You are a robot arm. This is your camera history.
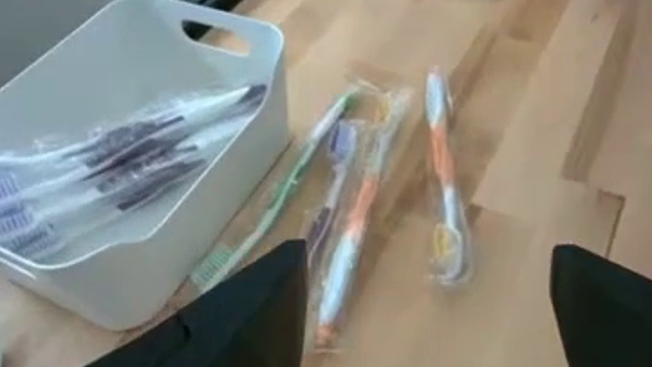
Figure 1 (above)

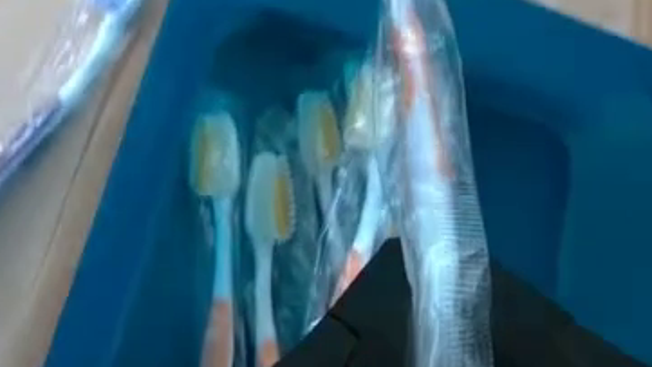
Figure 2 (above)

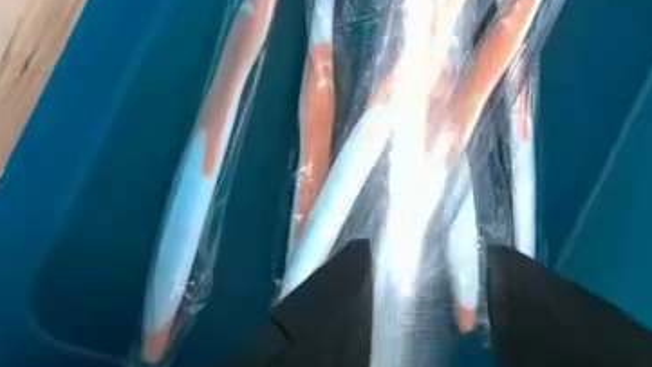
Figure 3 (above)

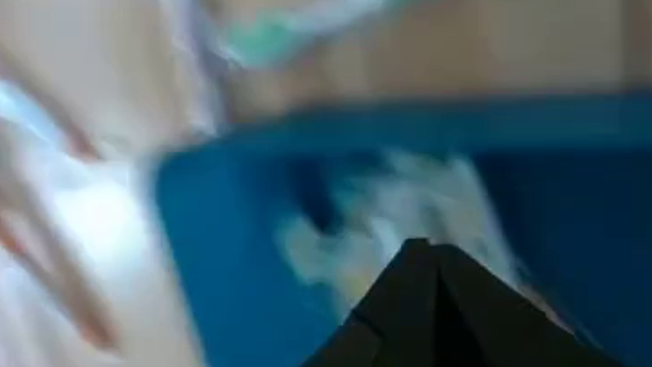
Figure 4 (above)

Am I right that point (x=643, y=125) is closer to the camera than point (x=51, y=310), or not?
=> Yes
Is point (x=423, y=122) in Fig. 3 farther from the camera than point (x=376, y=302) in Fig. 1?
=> No
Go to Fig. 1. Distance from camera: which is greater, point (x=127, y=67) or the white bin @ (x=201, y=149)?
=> Point (x=127, y=67)
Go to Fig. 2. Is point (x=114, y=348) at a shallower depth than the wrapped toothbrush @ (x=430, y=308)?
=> No
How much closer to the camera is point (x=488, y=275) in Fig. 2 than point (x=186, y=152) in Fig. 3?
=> 8.4 centimetres
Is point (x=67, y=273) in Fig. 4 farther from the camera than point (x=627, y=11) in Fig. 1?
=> No
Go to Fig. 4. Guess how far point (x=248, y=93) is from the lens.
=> 24.8 centimetres
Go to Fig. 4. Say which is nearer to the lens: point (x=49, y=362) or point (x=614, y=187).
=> Point (x=614, y=187)
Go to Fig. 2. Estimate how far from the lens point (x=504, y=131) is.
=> 25.2 centimetres
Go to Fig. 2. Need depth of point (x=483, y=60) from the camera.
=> 22.1 centimetres
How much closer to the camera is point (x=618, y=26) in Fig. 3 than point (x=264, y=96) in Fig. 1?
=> 17.2 centimetres
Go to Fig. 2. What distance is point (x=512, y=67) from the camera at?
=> 22.3 centimetres
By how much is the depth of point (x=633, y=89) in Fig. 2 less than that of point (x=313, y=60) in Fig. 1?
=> 25.9 centimetres
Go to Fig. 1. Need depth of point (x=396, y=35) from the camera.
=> 47.8 centimetres
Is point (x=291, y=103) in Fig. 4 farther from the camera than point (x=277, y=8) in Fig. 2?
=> Yes
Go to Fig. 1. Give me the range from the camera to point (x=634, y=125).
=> 38.5 centimetres
